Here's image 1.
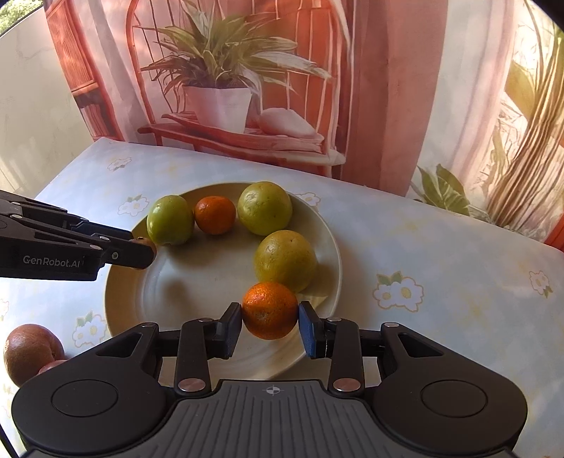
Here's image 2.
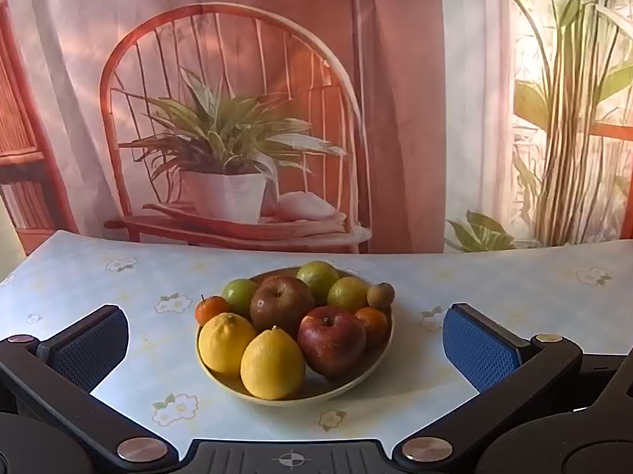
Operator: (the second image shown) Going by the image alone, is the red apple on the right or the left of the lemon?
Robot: Right
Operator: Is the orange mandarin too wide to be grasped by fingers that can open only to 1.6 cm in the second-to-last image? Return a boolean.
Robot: True
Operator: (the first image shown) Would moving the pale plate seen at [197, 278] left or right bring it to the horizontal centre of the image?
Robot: Right
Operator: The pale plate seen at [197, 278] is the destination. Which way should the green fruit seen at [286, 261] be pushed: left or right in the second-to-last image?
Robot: Left
